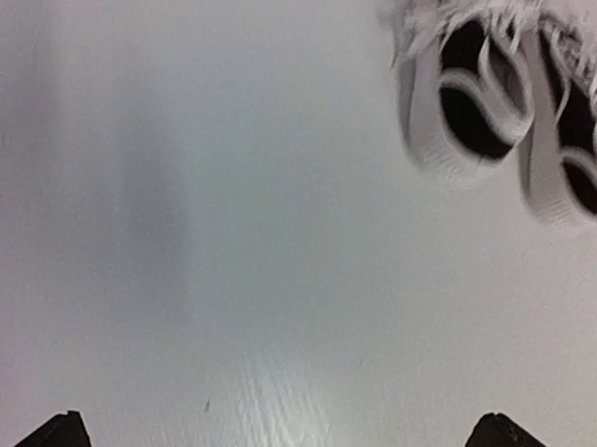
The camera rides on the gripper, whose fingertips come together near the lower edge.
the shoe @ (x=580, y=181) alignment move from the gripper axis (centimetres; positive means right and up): +23.9, -3.0
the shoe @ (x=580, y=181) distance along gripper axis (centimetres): 23.9
